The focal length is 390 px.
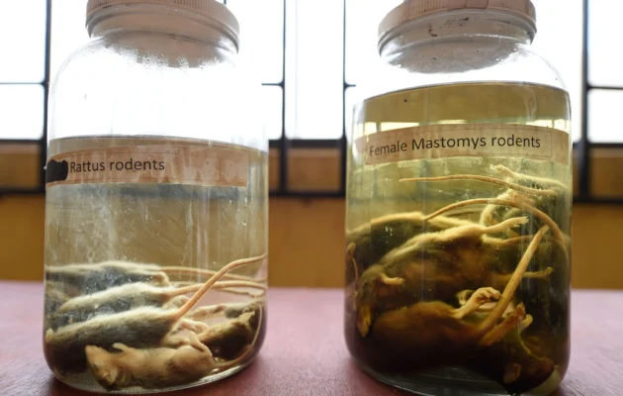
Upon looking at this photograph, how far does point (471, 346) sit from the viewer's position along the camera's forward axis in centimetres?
22

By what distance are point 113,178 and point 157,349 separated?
0.11 m

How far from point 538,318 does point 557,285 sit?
0.09 ft

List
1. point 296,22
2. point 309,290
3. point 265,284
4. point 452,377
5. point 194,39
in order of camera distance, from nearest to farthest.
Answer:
point 452,377
point 194,39
point 265,284
point 309,290
point 296,22

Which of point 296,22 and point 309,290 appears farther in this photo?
point 296,22

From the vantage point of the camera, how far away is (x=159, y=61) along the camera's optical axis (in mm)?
263

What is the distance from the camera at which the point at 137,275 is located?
0.24 m

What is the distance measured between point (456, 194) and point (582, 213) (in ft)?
2.66

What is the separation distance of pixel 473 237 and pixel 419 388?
0.10 metres

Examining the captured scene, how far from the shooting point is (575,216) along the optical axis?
87cm

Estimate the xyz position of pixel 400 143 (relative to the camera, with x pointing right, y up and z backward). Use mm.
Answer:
(56, 35, -245)

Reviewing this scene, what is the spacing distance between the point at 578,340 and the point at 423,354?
226mm

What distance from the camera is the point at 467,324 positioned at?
0.74ft

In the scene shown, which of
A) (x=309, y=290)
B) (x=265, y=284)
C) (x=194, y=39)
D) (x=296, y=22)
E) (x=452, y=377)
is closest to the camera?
(x=452, y=377)

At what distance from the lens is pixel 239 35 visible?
0.29 meters

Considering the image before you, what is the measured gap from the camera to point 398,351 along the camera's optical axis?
0.24 m

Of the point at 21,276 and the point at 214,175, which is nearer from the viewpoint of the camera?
the point at 214,175

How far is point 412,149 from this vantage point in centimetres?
24

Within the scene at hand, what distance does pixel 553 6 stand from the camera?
88 centimetres

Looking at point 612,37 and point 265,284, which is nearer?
point 265,284

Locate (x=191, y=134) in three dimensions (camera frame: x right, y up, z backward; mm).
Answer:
(-81, 43, -262)

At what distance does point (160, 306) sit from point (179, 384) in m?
0.05

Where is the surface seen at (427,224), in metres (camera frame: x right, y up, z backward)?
(0.07, -0.02, -0.24)
